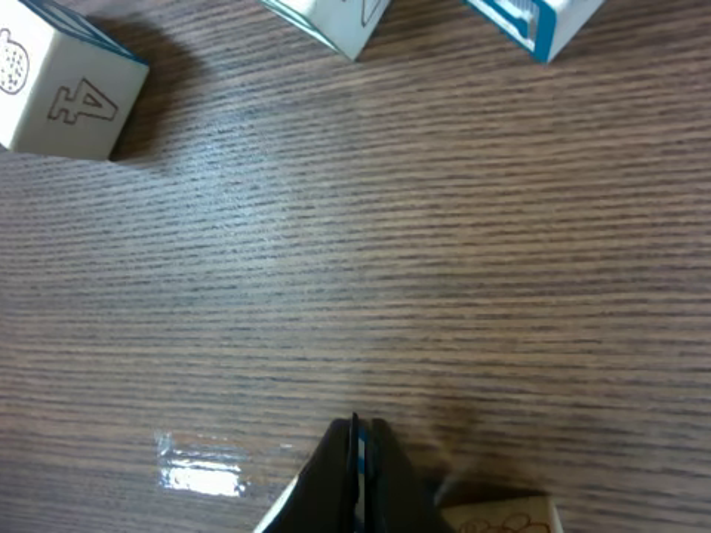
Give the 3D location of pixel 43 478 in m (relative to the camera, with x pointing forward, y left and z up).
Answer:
(0.161, 0.105, -0.072)

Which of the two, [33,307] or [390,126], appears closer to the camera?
[390,126]

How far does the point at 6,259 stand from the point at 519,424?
6.36 inches

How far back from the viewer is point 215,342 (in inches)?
5.24

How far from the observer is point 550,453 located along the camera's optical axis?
0.356 ft

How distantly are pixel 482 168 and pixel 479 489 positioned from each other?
0.249ft

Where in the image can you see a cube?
[498, 514]

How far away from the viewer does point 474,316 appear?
0.362 ft

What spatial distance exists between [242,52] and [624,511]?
0.460 feet

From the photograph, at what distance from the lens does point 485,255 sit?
0.108 metres

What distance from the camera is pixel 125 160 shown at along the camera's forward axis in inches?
5.34

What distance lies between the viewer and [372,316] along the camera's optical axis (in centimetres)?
11.8

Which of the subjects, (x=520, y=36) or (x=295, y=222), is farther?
(x=295, y=222)

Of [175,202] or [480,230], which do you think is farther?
[175,202]

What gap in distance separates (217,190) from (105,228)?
40 millimetres

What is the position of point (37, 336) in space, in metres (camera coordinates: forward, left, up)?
(0.154, 0.102, -0.023)

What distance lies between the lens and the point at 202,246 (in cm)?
13.1

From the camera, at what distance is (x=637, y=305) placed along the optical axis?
99 mm
